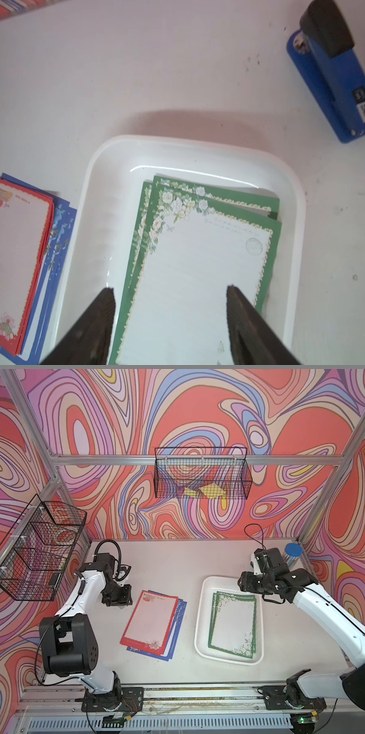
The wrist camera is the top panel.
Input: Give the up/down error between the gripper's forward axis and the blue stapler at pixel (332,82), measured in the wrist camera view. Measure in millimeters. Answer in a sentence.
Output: Offset is 78 mm up.
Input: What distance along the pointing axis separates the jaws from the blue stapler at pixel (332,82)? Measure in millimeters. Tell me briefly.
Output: Roughly 203 mm ahead of the tips.
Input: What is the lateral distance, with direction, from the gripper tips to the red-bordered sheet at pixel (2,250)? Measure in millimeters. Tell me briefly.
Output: Looks like 314 mm left.
